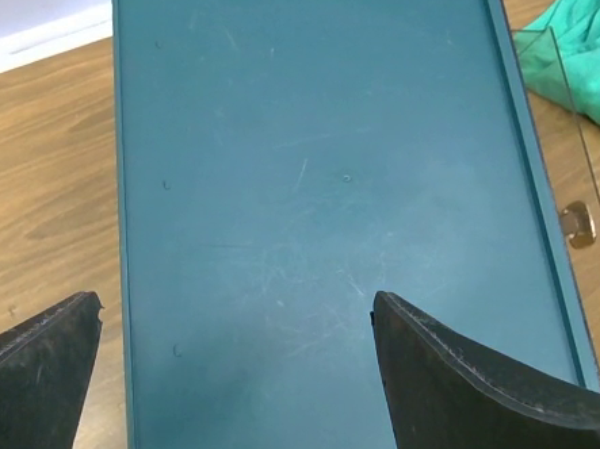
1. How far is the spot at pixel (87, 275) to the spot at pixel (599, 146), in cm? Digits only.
48.4
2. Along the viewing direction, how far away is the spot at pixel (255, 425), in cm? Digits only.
23.2
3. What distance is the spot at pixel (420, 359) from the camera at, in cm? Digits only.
11.2
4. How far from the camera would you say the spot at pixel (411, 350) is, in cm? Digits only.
11.9
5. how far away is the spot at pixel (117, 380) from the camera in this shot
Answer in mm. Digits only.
368
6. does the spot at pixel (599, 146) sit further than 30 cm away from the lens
Yes
